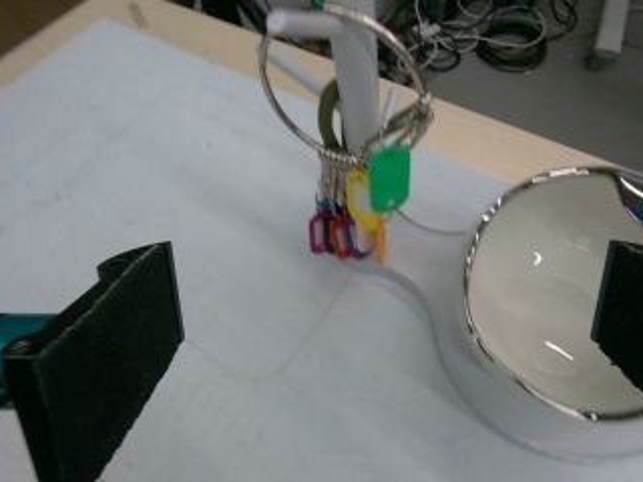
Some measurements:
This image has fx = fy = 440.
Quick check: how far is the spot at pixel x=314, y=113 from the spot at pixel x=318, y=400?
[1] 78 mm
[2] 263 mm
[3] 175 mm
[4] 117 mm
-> [2] 263 mm
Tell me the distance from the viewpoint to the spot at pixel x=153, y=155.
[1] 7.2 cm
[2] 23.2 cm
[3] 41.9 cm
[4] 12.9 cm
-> [3] 41.9 cm
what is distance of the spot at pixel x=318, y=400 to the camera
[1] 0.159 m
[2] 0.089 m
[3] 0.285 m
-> [3] 0.285 m
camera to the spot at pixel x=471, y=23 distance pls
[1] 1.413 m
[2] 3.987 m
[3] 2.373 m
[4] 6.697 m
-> [1] 1.413 m
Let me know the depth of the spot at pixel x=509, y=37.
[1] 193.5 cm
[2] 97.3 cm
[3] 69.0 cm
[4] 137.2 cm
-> [4] 137.2 cm
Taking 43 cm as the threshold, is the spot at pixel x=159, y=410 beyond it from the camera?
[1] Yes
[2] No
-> [2] No
